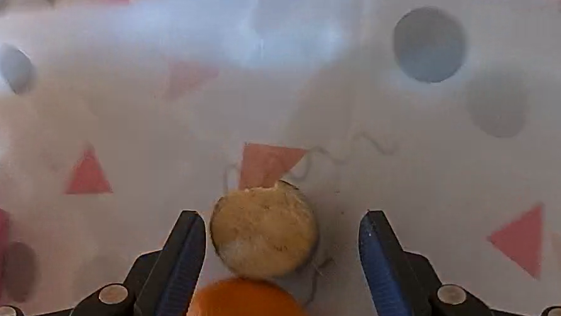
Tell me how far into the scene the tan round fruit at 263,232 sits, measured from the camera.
12 centimetres.
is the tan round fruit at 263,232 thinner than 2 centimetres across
No.
